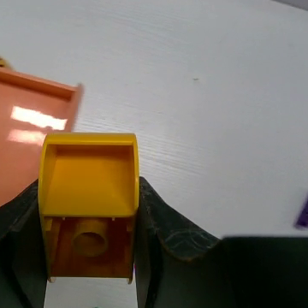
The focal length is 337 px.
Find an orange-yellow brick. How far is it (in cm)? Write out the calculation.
Pixel: (89, 181)
Edges: (86, 276), (90, 132)
Size in the image = √((90 - 86)² + (276 - 132)²) = 144 px
Real size ≈ 5.7 cm
Distance = focal length × real size / size in the image = 337 × 5.7 / 144 = 13.3 cm
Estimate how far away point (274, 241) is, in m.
0.03
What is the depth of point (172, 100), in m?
0.51
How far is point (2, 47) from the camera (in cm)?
49.7
